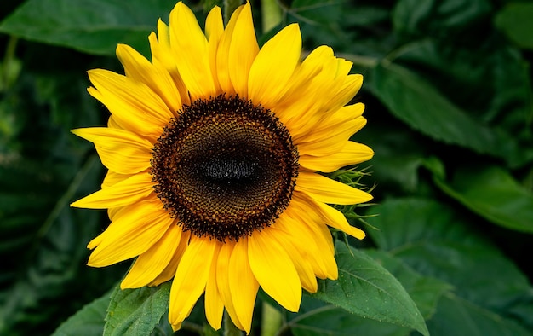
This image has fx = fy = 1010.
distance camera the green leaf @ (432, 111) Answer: 72.5 cm
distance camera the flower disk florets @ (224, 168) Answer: 49.6 cm
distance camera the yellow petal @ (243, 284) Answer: 48.4 cm
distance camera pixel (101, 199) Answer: 47.2 cm
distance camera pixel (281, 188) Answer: 49.9 cm
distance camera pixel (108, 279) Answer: 71.8 cm
